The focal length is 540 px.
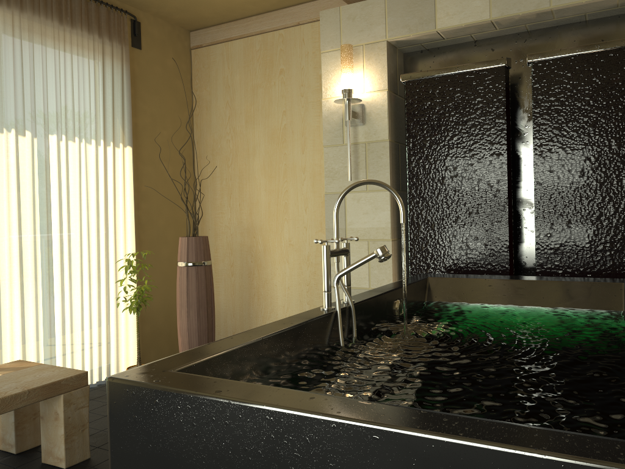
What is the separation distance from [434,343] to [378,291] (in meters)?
0.50

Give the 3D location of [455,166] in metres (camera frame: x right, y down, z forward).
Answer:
(0.83, -0.35, 3.17)

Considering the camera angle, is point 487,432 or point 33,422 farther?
point 33,422

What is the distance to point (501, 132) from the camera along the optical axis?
3039 mm

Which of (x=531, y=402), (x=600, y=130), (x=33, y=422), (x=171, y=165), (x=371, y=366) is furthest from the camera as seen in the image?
(x=171, y=165)

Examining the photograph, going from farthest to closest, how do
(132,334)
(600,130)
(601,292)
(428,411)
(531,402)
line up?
(132,334) > (600,130) > (601,292) > (531,402) > (428,411)

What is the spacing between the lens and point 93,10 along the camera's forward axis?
3622mm

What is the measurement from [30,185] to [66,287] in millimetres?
675

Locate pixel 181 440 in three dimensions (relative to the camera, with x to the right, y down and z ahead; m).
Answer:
(-0.25, 0.41, 1.04)

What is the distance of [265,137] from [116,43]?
4.04 feet

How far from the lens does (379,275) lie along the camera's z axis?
11.2 ft

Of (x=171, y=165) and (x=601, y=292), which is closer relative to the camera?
(x=601, y=292)

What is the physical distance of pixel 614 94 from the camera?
277 centimetres

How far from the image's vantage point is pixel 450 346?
1.78 meters

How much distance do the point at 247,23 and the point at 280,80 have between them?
56cm

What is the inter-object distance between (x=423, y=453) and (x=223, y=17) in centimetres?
404

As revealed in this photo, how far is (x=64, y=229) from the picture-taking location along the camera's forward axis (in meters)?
3.40

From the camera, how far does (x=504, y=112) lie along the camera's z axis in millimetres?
3028

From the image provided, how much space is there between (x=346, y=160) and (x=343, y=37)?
79cm

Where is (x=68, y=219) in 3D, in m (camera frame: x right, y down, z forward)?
(-1.55, -0.04, 3.44)

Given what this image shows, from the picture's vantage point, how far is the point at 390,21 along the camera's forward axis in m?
3.32

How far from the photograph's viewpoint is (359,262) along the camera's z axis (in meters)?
1.88

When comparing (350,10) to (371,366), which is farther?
(350,10)
